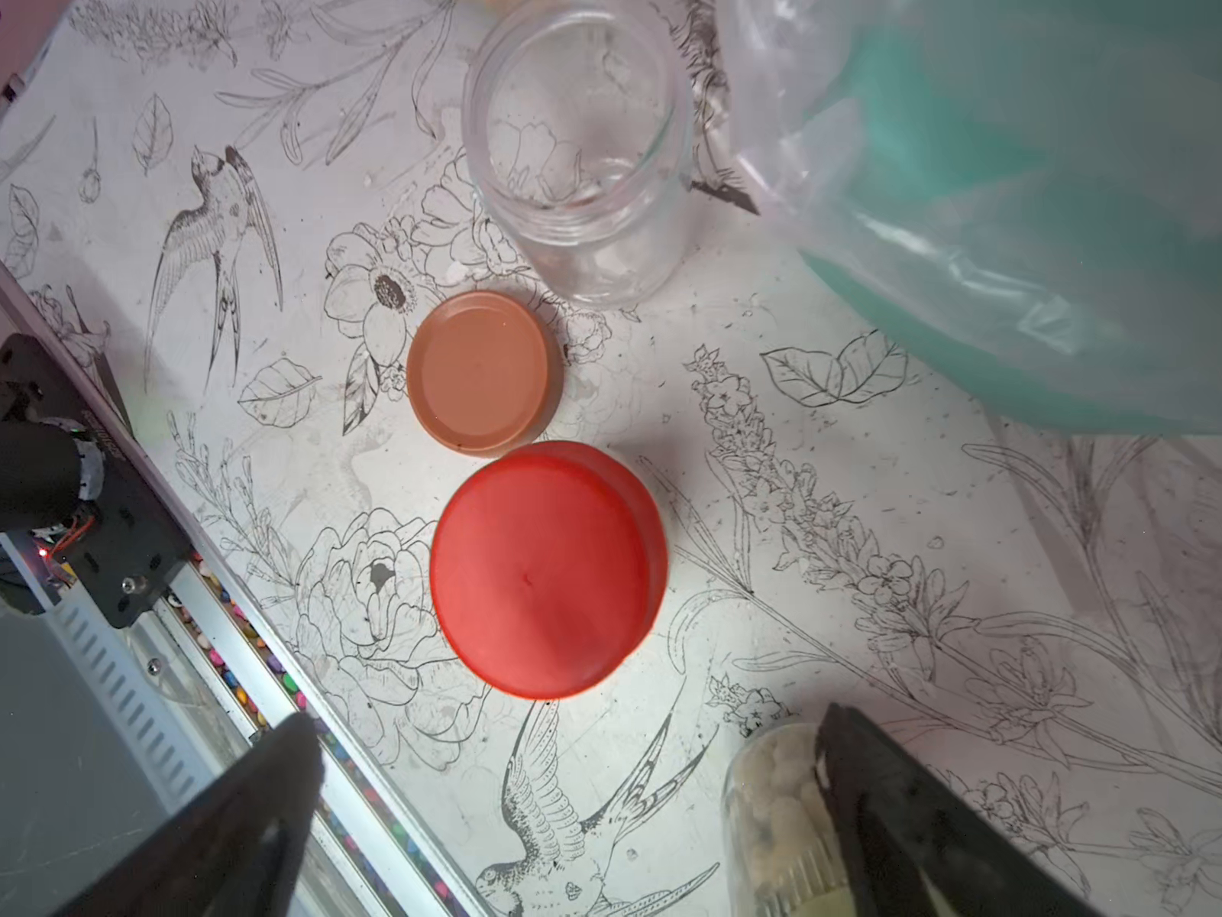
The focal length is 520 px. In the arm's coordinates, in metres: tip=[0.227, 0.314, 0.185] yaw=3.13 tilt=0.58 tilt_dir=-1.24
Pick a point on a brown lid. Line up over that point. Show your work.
Brown lid: at (483, 351)
Where the gripper would land: (608, 666)
Offset right in the image ≈ -0.082 m
Offset up in the image ≈ 0.112 m
Image right, in the arm's axes = (cos(yaw), sin(yaw)) = (cos(3.13), sin(3.13)) = (-1.000, 0.012)
Image up, in the arm's axes = (-sin(yaw), cos(yaw)) = (-0.012, -1.000)
Move = offset right × image right + offset up × image up = -0.082 × (-1.000, 0.012) + 0.112 × (-0.012, -1.000) = (0.081, -0.113) m
New position = tip + move = (0.227, 0.314) + (0.081, -0.113) = (0.308, 0.201) m
Distance to move = √(0.081² + (-0.113)²) = 0.139 m
Lined up already (within 0.02 m)? 0.139 ≥ 0.02, so no
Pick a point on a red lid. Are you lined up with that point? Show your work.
Red lid: at (548, 555)
Where the gripper would land: (608, 666)
Offset right in the image ≈ -0.016 m
Offset up in the image ≈ 0.027 m
Image right, in the arm's axes = (cos(yaw), sin(yaw)) = (cos(3.13), sin(3.13)) = (-1.000, 0.012)
Image up, in the arm's axes = (-sin(yaw), cos(yaw)) = (-0.012, -1.000)
Move = offset right × image right + offset up × image up = -0.016 × (-1.000, 0.012) + 0.027 × (-0.012, -1.000) = (0.016, -0.027) m
New position = tip + move = (0.227, 0.314) + (0.016, -0.027) = (0.243, 0.287) m
Distance to move = √(0.016² + (-0.027)²) = 0.031 m
Lined up (within 0.02 m)? 0.031 ≥ 0.02, so no
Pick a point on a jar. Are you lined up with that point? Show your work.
Jar: at (579, 103)
Where the gripper would land: (608, 666)
Offset right in the image ≈ -0.016 m
Offset up in the image ≈ 0.175 m
Image right, in the arm's axes = (cos(yaw), sin(yaw)) = (cos(3.13), sin(3.13)) = (-1.000, 0.012)
Image up, in the arm's axes = (-sin(yaw), cos(yaw)) = (-0.012, -1.000)
Move = offset right × image right + offset up × image up = -0.016 × (-1.000, 0.012) + 0.175 × (-0.012, -1.000) = (0.014, -0.175) m
New position = tip + move = (0.227, 0.314) + (0.014, -0.175) = (0.241, 0.139) m
Distance to move = √(0.014² + (-0.175)²) = 0.176 m
Lined up (within 0.02 m)? 0.176 ≥ 0.02, so no
